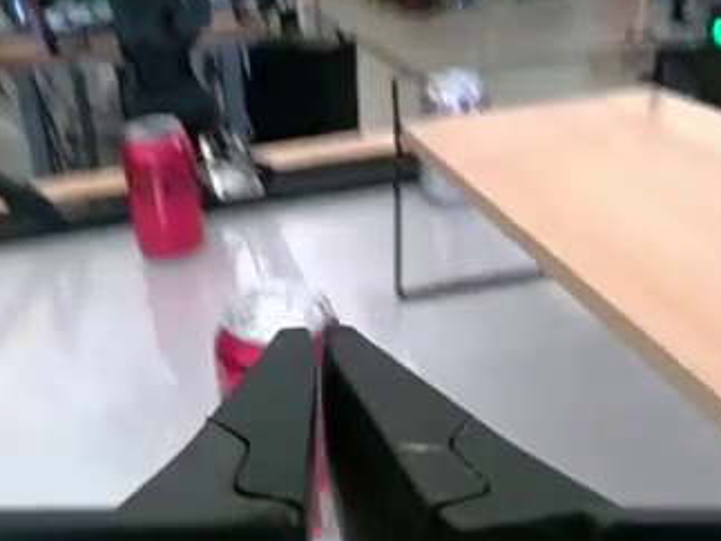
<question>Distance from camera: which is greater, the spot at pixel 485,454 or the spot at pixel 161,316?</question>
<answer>the spot at pixel 161,316</answer>
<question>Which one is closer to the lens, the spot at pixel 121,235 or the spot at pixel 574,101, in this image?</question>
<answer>the spot at pixel 574,101</answer>
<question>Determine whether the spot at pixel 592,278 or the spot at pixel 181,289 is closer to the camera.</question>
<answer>the spot at pixel 592,278</answer>
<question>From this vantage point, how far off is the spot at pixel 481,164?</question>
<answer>0.448 meters</answer>
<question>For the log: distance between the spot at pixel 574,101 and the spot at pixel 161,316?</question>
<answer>0.356 meters</answer>
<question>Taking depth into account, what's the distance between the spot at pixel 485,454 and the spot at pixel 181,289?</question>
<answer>0.583 meters</answer>
